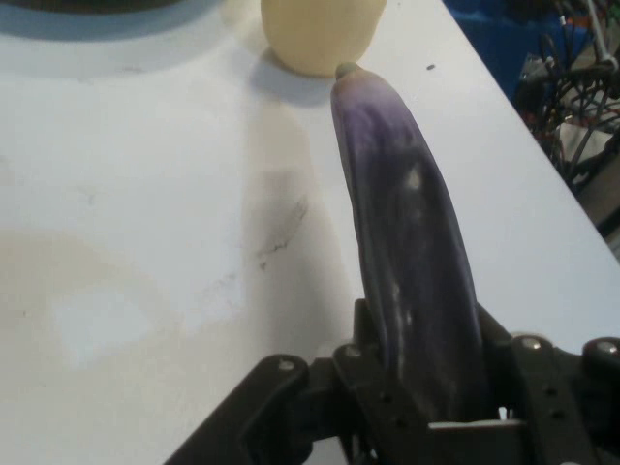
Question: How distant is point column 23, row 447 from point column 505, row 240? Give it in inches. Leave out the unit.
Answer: 9.5

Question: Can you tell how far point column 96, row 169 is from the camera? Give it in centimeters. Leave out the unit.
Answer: 27.1

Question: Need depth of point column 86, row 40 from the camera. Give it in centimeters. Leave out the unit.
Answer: 31.8

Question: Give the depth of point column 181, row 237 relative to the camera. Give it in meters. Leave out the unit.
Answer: 0.261

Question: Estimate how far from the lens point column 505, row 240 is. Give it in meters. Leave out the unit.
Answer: 0.315

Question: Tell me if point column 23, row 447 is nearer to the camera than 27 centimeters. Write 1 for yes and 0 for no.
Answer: 1

